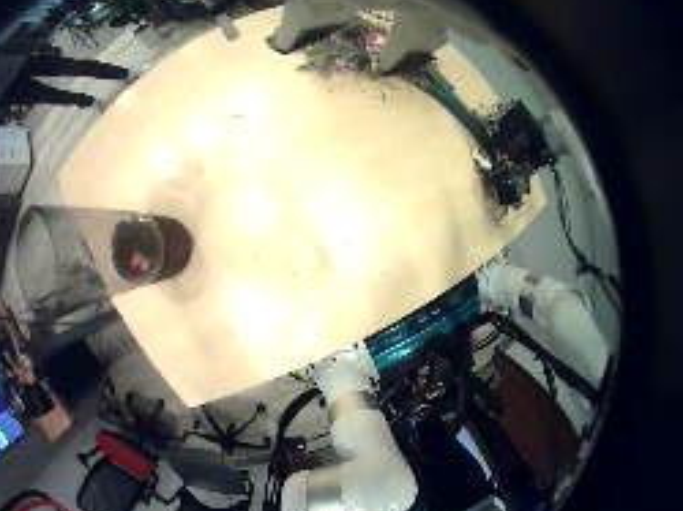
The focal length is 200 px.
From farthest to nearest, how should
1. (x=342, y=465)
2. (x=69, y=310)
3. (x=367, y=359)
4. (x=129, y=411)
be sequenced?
(x=129, y=411) > (x=367, y=359) > (x=342, y=465) > (x=69, y=310)

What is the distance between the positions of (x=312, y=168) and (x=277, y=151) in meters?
0.066

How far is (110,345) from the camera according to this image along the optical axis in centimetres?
75.4

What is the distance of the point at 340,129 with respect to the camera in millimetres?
358

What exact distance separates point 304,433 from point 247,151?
5.910ft

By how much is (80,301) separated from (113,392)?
6.701ft

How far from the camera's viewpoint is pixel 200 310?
1.018ft

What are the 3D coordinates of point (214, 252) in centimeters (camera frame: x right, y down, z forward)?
(-21.7, -1.3, 31.4)

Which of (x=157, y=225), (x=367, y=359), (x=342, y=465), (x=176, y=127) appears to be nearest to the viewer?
(x=342, y=465)

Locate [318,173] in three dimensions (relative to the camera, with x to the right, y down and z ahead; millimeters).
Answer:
(-32, -140, 352)

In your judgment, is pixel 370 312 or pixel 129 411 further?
pixel 129 411

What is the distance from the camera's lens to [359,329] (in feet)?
1.265

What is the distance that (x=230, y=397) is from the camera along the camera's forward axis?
104.0cm

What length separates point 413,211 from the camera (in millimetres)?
396

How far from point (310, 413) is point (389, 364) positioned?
118.9cm

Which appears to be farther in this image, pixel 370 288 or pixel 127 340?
pixel 127 340

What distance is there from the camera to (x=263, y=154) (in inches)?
12.93

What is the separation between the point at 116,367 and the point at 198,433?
91.0cm

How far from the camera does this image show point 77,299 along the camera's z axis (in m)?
0.076

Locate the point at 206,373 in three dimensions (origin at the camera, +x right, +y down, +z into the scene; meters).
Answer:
(-0.271, 0.248, 0.316)

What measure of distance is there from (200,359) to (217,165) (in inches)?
15.42

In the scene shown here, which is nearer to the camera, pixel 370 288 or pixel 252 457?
pixel 370 288

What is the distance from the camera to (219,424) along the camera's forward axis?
1020 mm
